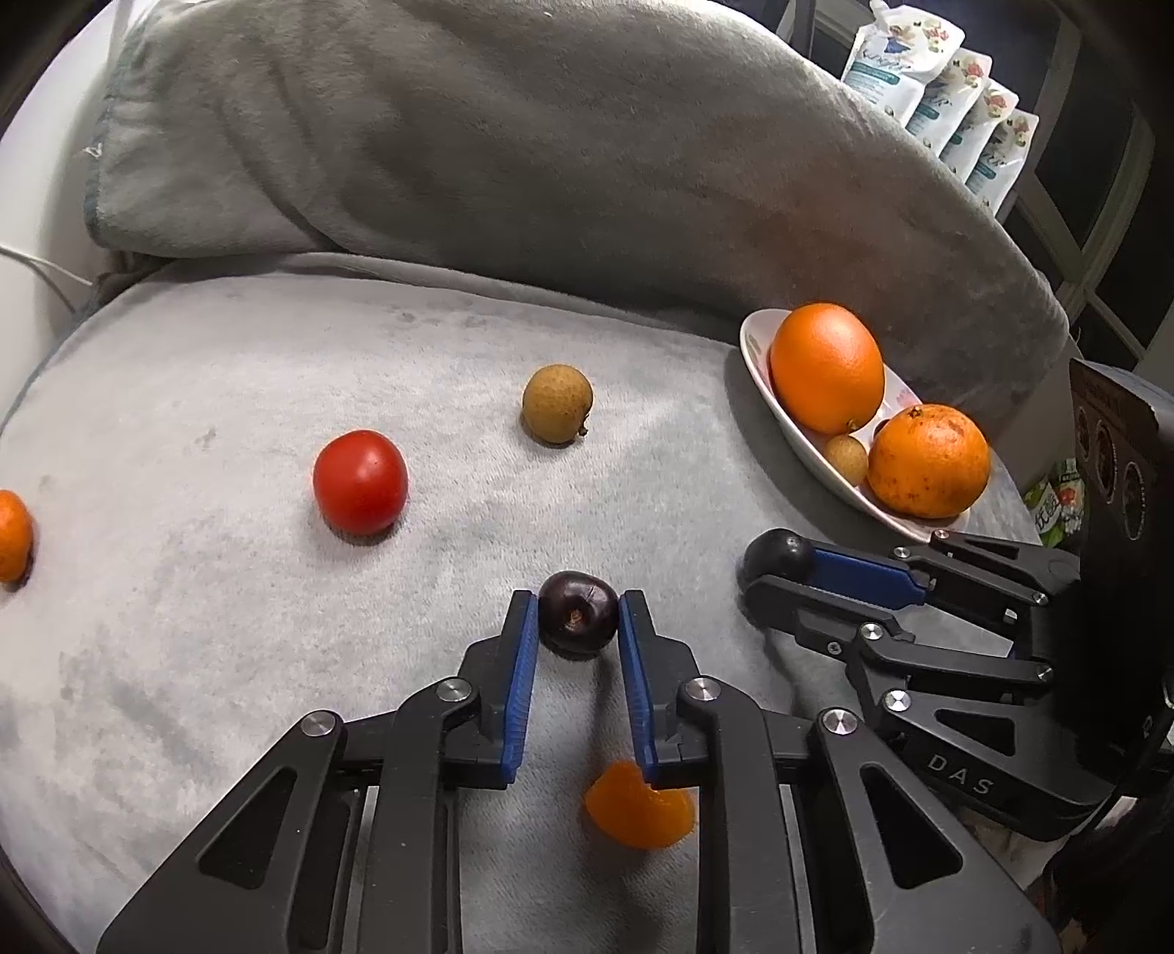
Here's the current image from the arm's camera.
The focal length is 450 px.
<question>If a card slides sideways across the lens and the loose tan longan is still visible after the red cherry tomato at (360, 481) is hidden, which side did the card come from, right or left?</question>
<answer>Left</answer>
<question>Suppose the loose tan longan gets carried past the red cherry tomato at (360, 481) to its far side. Would it go right or left across the image?</question>
<answer>Left</answer>
